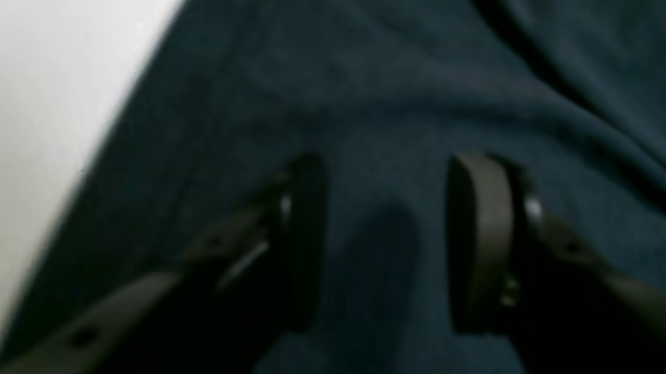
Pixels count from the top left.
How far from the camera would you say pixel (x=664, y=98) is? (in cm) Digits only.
17.4
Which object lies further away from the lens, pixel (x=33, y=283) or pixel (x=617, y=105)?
pixel (x=617, y=105)
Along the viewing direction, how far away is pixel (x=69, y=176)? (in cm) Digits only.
10.4
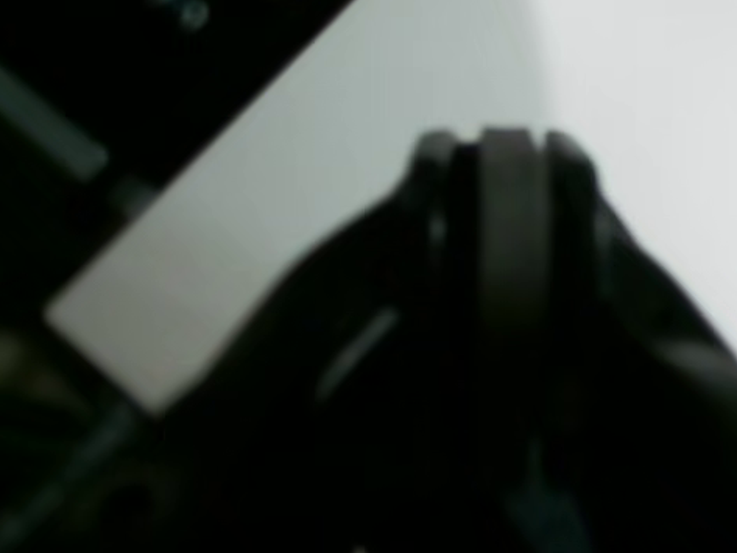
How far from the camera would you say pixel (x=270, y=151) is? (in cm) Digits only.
25.0
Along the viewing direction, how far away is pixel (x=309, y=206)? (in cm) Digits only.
24.3
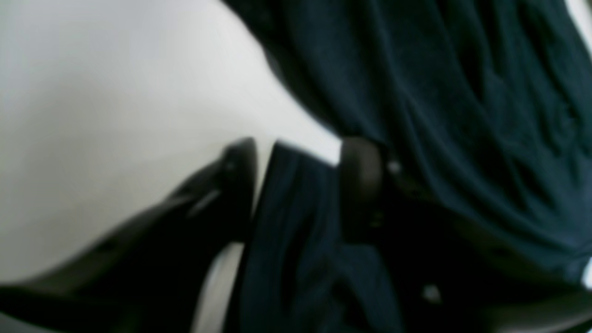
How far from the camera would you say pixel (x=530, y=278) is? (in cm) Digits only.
5.1
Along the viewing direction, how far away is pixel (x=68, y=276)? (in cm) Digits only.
4.9
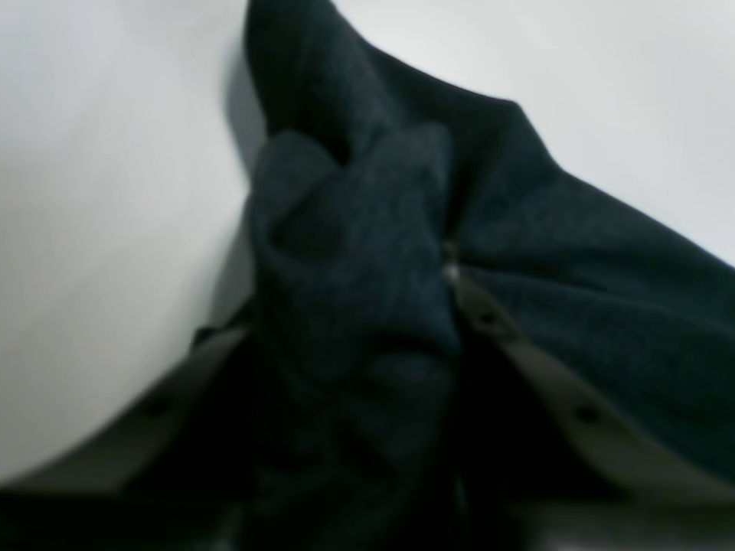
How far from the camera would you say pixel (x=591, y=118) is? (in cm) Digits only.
15.1
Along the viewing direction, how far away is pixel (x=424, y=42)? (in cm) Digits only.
14.1
